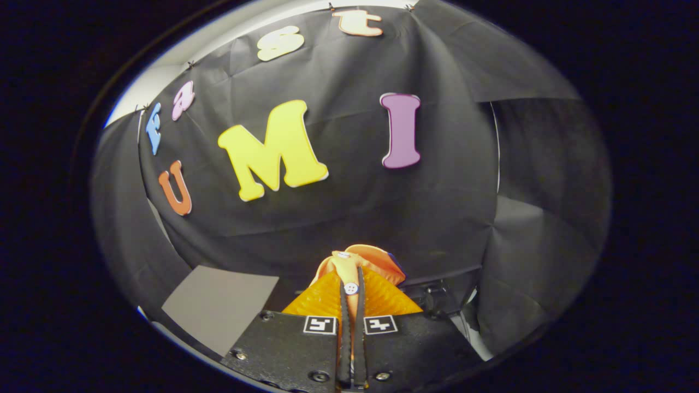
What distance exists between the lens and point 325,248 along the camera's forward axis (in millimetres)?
676

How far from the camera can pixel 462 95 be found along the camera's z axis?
394 millimetres

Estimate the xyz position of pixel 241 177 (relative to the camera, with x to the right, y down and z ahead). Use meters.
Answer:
(-0.397, -0.087, 0.519)

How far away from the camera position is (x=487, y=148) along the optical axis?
0.45m

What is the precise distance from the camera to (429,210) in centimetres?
61.4

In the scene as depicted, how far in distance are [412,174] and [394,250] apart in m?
0.37

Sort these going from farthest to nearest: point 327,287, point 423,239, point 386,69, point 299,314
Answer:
point 423,239 → point 386,69 → point 327,287 → point 299,314

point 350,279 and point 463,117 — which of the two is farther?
point 463,117

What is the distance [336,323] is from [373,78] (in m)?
0.60

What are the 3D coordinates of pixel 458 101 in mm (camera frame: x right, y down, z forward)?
(348, -373, 415)

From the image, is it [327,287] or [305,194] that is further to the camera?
[305,194]

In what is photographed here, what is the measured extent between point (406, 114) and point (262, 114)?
44.8cm

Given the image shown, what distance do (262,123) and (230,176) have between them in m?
0.26

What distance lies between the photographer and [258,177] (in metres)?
0.52

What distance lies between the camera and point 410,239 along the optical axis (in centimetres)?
66.9

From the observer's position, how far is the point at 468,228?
58.3 centimetres

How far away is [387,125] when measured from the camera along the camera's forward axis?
480mm

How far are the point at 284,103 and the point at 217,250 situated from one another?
34.58 inches

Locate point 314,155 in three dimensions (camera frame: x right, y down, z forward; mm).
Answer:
(-120, -150, 500)

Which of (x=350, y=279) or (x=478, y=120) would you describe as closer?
(x=350, y=279)

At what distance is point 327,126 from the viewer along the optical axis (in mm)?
468

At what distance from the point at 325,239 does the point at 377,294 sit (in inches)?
22.96

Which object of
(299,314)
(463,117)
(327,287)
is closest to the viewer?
(299,314)
